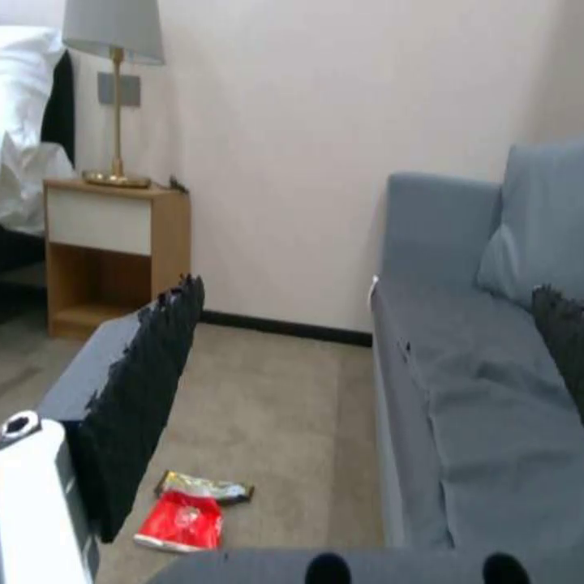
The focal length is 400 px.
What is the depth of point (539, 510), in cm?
42.5
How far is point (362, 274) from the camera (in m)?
1.709
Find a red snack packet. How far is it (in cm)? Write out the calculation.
Position in the image: (182, 524)
Edge pixels: (148, 516), (221, 530)
Span in pixels = √((221 - 148)² + (530 - 516)²) = 74 px
Actual span ≈ 15.1 cm
Distance from the camera = focal length × actual span / span in pixels = 400 × 15.1 / 74 = 81.6 cm
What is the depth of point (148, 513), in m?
0.820
